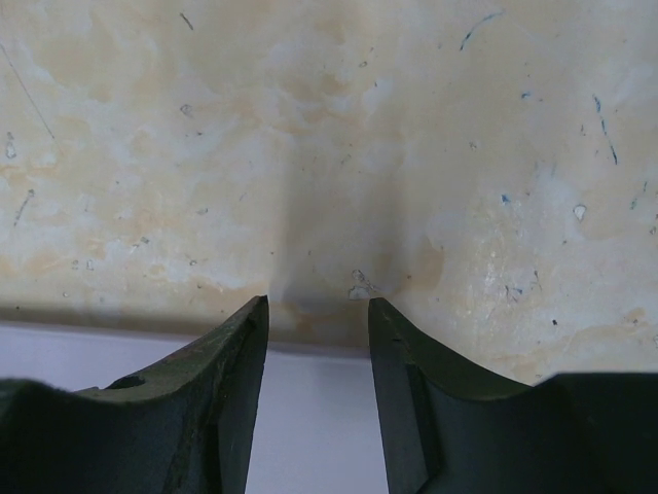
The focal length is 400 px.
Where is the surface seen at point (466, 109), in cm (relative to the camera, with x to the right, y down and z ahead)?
(4.8, -4.9, 14.0)

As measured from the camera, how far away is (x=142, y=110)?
0.154 m

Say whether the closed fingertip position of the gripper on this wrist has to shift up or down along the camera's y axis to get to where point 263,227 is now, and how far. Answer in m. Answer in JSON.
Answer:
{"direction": "up", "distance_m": 0.029}

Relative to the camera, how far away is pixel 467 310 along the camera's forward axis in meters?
0.152

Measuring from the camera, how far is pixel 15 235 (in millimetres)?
171

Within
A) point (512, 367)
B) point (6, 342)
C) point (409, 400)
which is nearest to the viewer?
point (409, 400)

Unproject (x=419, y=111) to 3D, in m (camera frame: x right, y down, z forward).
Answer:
(0.032, -0.049, 0.142)

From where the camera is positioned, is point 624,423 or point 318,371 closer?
point 624,423

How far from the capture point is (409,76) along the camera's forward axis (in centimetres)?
14.0

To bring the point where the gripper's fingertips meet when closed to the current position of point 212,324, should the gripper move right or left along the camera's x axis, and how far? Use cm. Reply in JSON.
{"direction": "left", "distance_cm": 4.5}

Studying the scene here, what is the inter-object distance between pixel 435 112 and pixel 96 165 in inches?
5.24

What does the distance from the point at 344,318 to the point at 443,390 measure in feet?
0.317

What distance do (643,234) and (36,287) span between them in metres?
0.242

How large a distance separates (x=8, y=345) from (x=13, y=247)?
0.148 feet

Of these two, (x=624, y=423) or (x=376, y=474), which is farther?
(x=376, y=474)

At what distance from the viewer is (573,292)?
146 mm

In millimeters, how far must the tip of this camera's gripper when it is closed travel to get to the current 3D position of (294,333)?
22

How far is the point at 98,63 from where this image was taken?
0.502ft

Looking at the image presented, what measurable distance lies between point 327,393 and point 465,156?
0.347 feet

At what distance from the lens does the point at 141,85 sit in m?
0.152

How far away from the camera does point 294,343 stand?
0.537 ft

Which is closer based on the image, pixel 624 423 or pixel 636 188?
pixel 624 423

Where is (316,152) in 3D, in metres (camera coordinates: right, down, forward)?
(-0.005, -0.036, 0.149)

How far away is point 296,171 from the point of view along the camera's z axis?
0.495ft

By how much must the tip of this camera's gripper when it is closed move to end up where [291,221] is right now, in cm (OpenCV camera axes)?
(-1.1, -3.1, 0.6)

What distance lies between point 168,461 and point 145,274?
124 mm

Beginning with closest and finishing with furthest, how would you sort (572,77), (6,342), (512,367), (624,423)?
(624,423) → (572,77) → (512,367) → (6,342)
